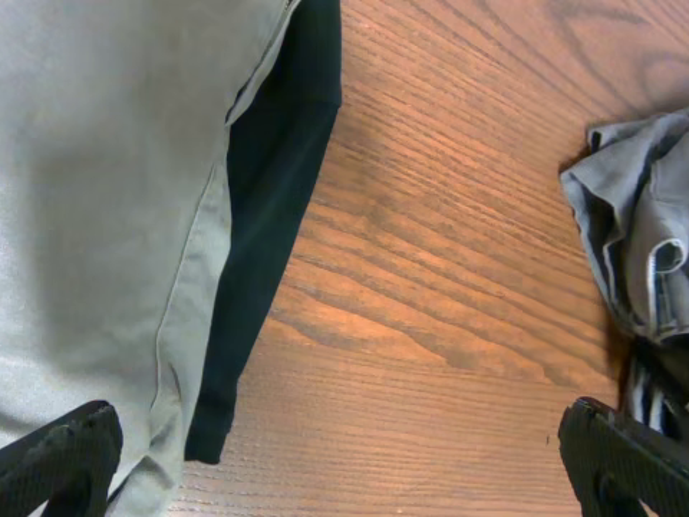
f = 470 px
How far should the hand move laterally to line up with the grey fabric at pixel (56, 99)? Tell me briefly.
=> Estimate: 10.3 cm left.
My fingers vs the grey cloth at pixel (681, 191): how far apart, left to right? Tell me briefly.
=> It's 23.1 cm right.
What's the approach distance from the fingertips to the grey fabric at pixel (56, 99)? Tell me briefly.
=> Around 10.5 cm forward.
Along the tool's pointing axis, how far past the tip is the grey cloth at pixel (681, 191)? Tell me briefly.
=> 23.4 cm more.
camera image wise should i go up or down to be aiming at the grey fabric at pixel (56, 99)
Tell me briefly.
=> Camera frame says up.
